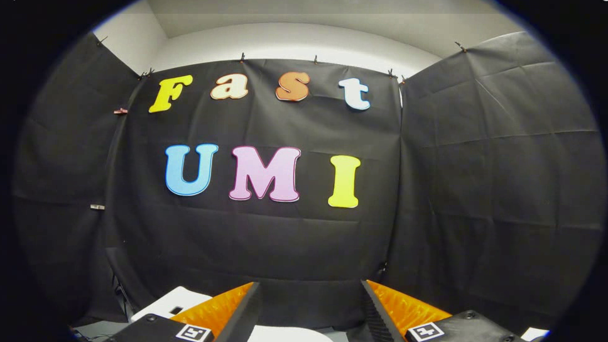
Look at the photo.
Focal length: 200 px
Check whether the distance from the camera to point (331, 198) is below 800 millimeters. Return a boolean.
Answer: false
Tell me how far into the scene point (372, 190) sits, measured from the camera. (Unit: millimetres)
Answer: 1074 millimeters
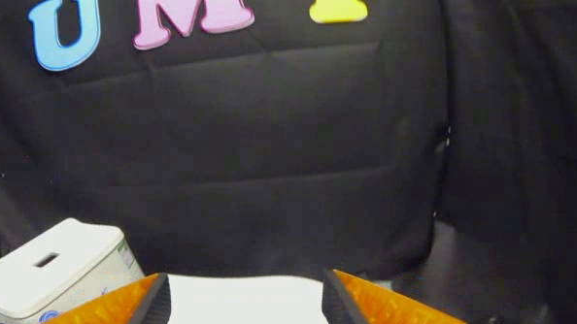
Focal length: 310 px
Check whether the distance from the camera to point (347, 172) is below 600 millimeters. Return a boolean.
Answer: false
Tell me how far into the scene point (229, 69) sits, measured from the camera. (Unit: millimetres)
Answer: 847 millimeters
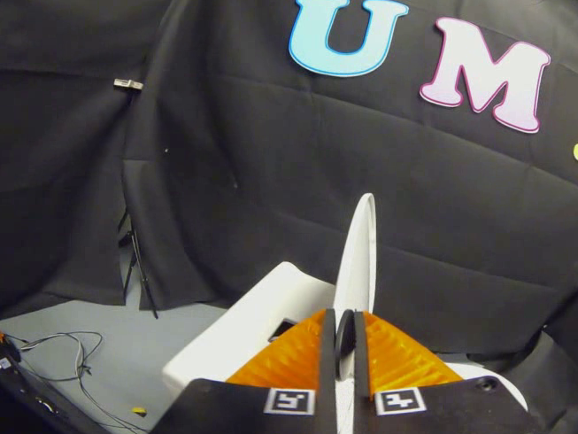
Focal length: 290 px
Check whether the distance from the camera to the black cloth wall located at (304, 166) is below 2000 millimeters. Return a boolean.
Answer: true
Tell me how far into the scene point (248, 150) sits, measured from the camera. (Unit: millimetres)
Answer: 883 millimeters
